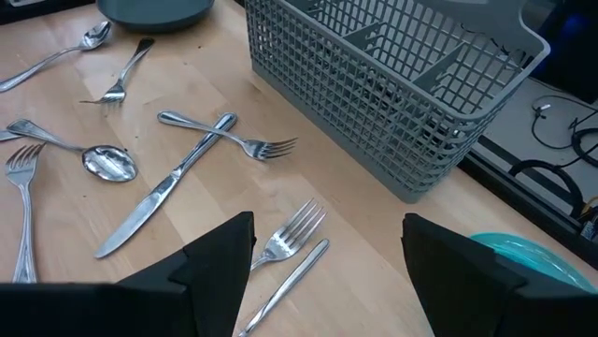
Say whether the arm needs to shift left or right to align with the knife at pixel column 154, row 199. Left, I think.
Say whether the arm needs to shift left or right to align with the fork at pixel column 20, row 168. Left, I think.
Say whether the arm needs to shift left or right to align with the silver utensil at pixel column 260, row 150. Left, I think.
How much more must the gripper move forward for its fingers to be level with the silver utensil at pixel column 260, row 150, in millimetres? I'd say 245 millimetres.
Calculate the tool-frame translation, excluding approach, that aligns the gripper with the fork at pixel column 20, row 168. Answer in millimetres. The gripper should go 308 millimetres left and 54 millimetres down.
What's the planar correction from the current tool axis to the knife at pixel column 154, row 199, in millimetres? You'd move 160 millimetres left and 81 millimetres down.
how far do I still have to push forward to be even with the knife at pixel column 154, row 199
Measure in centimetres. About 18.1 centimetres along the axis.
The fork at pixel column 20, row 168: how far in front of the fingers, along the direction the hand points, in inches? 7.9 inches.
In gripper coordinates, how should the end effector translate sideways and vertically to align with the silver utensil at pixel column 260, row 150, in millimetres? Go 58 millimetres left and 48 millimetres down.
